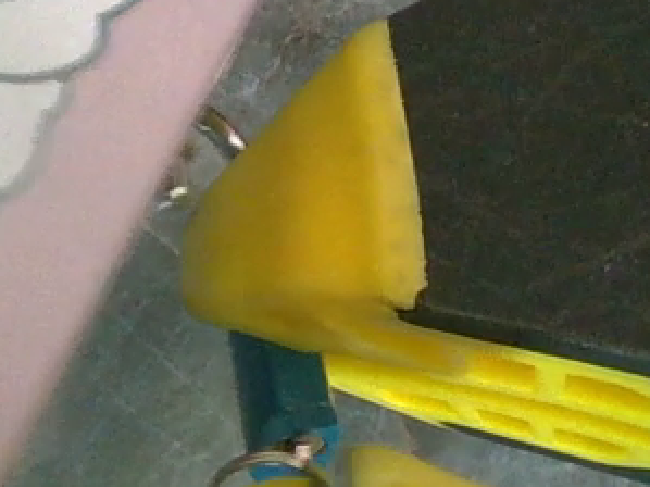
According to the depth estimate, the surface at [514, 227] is 8cm from the camera.
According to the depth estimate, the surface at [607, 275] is 8cm from the camera.
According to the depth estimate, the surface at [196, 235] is 11cm from the camera.
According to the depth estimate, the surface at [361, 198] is 9cm from the camera.
